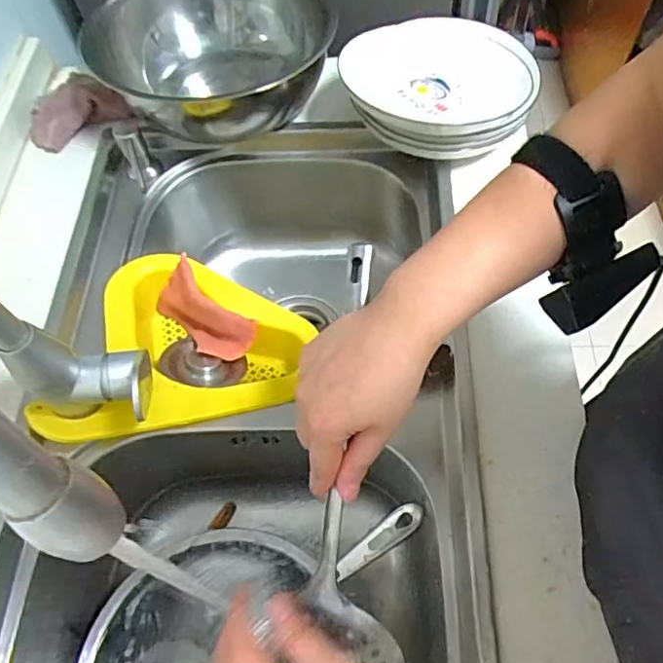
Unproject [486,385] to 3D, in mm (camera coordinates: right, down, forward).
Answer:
(138, 48, 490)

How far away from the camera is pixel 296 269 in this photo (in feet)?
2.567

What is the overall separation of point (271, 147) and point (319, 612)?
0.509 meters

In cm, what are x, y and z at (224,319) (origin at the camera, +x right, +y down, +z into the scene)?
(-10.8, -1.2, 57.9)

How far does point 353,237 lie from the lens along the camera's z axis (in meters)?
0.755

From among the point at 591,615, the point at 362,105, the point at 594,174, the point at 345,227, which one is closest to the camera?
the point at 594,174

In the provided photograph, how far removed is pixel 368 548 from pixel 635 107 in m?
0.408

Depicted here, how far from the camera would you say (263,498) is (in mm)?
633

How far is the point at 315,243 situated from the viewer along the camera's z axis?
0.759 m

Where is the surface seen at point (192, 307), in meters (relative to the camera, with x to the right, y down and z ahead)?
(-0.143, -0.025, 0.593)

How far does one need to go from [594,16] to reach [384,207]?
1.852 metres

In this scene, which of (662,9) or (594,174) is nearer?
(594,174)

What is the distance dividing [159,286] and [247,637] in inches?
15.49

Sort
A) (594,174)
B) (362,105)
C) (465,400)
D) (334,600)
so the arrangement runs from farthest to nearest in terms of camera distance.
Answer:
(362,105), (465,400), (334,600), (594,174)

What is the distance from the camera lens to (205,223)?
0.713 m

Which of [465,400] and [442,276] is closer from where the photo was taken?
[442,276]

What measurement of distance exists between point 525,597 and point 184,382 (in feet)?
1.177

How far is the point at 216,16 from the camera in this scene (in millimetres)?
690

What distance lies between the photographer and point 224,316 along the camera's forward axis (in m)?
0.576

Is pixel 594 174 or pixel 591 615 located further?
pixel 591 615

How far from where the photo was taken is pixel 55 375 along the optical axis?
45.1 centimetres

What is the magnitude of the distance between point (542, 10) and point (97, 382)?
1898mm

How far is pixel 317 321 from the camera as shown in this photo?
759mm
